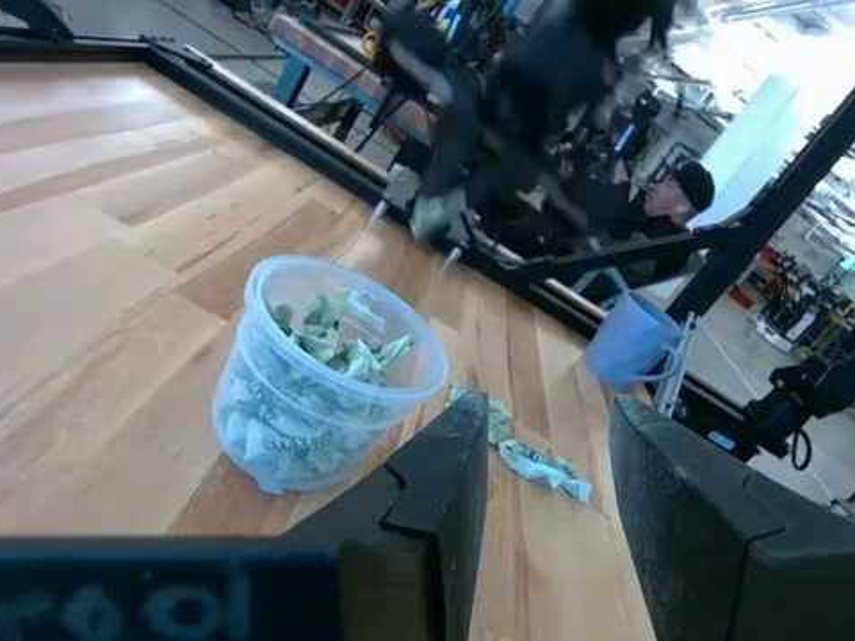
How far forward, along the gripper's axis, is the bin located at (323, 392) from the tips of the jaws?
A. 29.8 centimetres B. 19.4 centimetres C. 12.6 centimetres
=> C.
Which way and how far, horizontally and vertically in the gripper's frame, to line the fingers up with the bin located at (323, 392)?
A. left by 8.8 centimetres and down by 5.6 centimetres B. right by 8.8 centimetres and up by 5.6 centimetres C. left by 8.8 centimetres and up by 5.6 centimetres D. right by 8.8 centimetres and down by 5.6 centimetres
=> A.
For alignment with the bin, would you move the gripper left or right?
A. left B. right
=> A.
